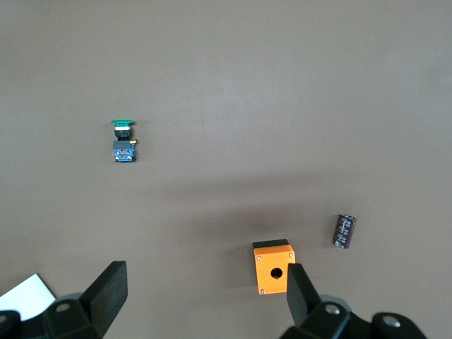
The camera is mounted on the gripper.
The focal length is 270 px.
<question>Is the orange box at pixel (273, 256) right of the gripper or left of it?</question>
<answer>right</answer>
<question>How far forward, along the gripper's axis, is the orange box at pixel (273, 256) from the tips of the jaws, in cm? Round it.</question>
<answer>32</answer>
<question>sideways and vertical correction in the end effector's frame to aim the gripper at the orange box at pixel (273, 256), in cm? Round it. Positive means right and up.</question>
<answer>10, -13</answer>
